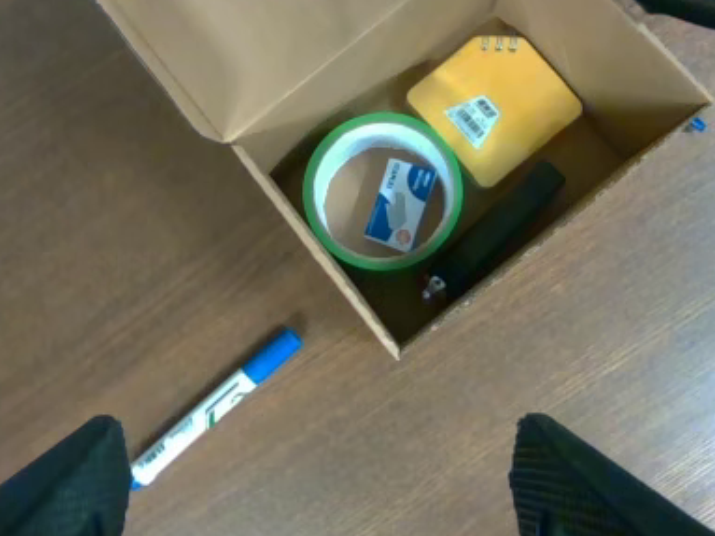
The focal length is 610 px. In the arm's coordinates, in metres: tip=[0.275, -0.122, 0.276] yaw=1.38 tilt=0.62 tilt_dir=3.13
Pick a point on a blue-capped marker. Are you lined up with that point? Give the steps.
Blue-capped marker: at (282, 348)
Where the gripper would land if it went straight down: (381, 355)
Gap right in the image ≈ -0.060 m
Gap up in the image ≈ 0.005 m
Image right, in the arm's axes = (cos(yaw), sin(yaw)) = (cos(1.38), sin(1.38)) = (0.190, 0.982)
Image up, in the arm's axes = (-sin(yaw), cos(yaw)) = (-0.982, 0.190)
Move = gap right · image right + gap up · image up = -0.060 · (0.190, 0.982) + 0.005 · (-0.982, 0.190) = (-0.016, -0.058) m
New position = tip + move = (0.275, -0.122) + (-0.016, -0.058) = (0.259, -0.180) m
Distance to move = √((-0.016)² + (-0.058)²) = 0.060 m
Lined up (within 0.02 m)? 0.060 ≥ 0.02, so no
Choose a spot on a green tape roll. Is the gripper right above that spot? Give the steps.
Green tape roll: at (378, 129)
Where the gripper would land if it went straight down: (381, 355)
Gap right in the image ≈ 0.000 m
Gap up in the image ≈ 0.131 m
Image right, in the arm's axes = (cos(yaw), sin(yaw)) = (cos(1.38), sin(1.38)) = (0.190, 0.982)
Image up, in the arm's axes = (-sin(yaw), cos(yaw)) = (-0.982, 0.190)
Move = gap right · image right + gap up · image up = 0.000 · (0.190, 0.982) + 0.131 · (-0.982, 0.190) = (-0.129, 0.025) m
New position = tip + move = (0.275, -0.122) + (-0.129, 0.025) = (0.146, -0.097) m
Distance to move = √((-0.129)² + 0.025²) = 0.131 m
Lined up (within 0.02 m)? 0.131 ≥ 0.02, so no
